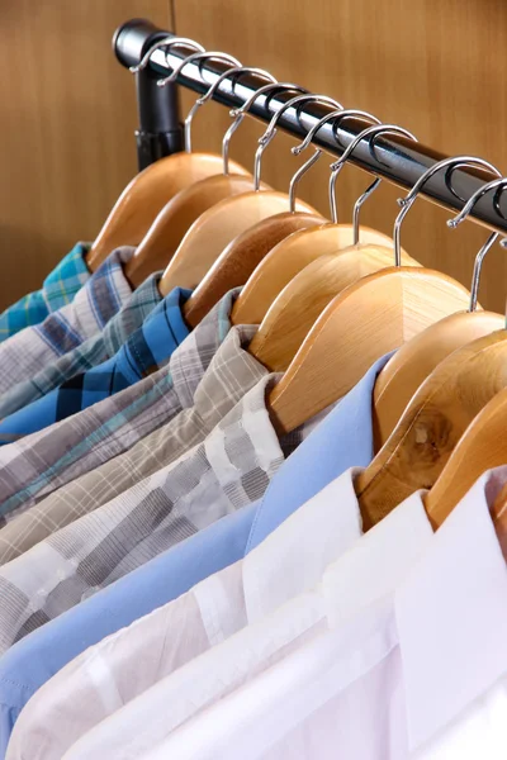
* **farther from camera (the hanger hook near (x=346, y=156) vs the white shirt collar near (x=304, y=544)):** hanger hook
* **farther from camera (point (x=110, y=342) vs the shirt collar near (x=321, y=456)):** point (x=110, y=342)
* **point (x=142, y=523) distance to camera (cm):** 109.9
